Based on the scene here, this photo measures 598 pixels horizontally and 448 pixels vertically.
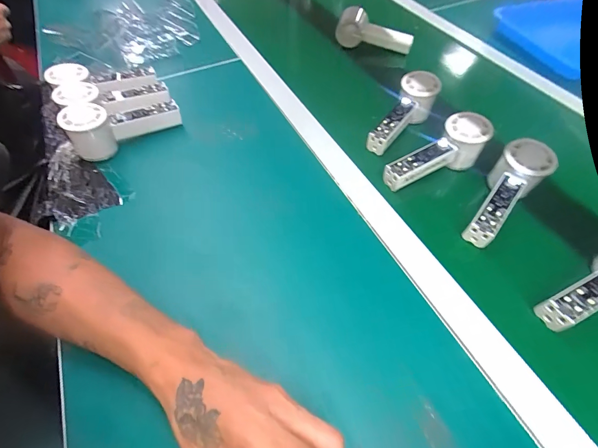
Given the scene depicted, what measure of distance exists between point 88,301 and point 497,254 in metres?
0.429

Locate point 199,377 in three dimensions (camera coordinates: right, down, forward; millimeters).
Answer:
(-76, 118, 238)

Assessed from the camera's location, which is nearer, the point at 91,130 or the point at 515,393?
the point at 515,393

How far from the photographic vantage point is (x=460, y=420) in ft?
0.919

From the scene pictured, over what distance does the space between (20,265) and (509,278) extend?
0.499 metres

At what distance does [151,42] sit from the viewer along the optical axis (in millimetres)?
647

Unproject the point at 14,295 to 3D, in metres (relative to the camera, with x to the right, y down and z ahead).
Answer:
(-0.248, 0.063, 0.271)

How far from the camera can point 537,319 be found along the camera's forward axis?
1.115 feet

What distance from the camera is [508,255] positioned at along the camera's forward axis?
1.192 ft

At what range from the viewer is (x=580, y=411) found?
1.027 ft

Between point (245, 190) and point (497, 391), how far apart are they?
16.29 inches

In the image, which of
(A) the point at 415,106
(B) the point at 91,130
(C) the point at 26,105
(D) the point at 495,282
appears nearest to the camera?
(D) the point at 495,282

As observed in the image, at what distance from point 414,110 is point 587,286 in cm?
30.5

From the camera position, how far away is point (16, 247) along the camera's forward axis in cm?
28.1

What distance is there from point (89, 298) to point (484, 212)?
418 mm

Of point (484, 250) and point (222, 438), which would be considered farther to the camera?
point (484, 250)

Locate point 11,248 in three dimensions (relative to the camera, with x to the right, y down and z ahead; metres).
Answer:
(-0.259, 0.022, 0.280)

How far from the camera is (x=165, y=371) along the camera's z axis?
0.241 metres

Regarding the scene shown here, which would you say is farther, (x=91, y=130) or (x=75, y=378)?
(x=91, y=130)

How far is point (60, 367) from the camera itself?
0.915ft

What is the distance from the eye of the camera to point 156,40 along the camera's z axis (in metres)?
0.649

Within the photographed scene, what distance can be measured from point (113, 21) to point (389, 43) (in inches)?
26.39

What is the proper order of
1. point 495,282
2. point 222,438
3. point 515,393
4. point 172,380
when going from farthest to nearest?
point 495,282, point 515,393, point 172,380, point 222,438
